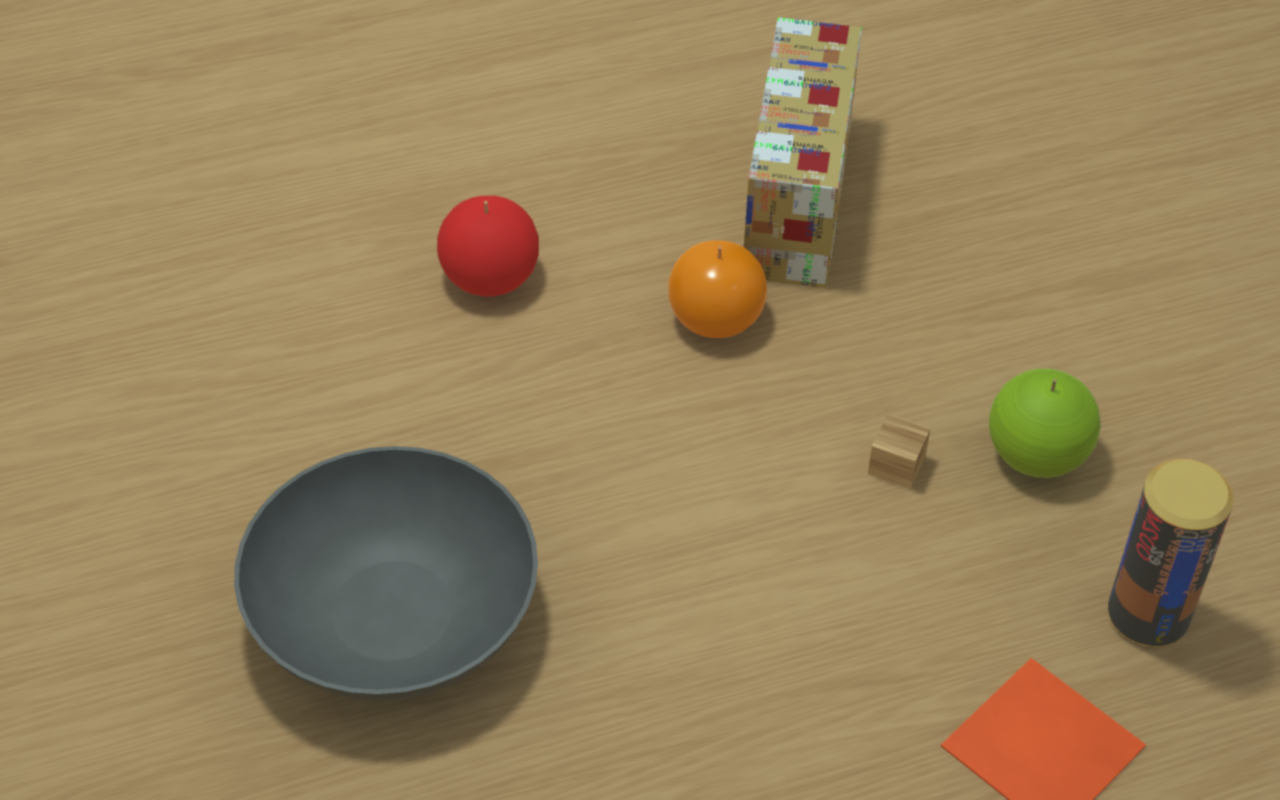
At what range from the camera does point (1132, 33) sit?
1.801 m

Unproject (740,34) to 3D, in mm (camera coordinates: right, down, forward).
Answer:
(81, -293, 1794)

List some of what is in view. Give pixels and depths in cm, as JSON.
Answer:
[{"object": "block", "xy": [898, 451], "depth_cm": 148.4}, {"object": "box", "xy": [801, 150], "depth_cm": 156.3}]

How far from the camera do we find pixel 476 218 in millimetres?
1566

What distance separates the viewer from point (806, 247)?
158.8cm

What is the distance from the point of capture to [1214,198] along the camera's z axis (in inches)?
66.24

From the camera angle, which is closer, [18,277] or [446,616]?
[446,616]

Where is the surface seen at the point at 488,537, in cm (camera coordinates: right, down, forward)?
(-9.8, 8.9, 144.4)

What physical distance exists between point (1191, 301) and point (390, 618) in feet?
2.053

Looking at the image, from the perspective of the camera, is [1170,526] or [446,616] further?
[446,616]

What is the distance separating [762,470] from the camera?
1.511 metres

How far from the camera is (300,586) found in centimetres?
143.2

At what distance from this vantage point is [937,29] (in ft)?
5.908

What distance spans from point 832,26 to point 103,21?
0.592 meters

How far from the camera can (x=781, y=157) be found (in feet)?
5.112

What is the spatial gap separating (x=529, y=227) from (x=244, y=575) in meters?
0.340

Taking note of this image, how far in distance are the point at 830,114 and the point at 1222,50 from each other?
1.298 ft

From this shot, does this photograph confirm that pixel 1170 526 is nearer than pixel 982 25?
Yes
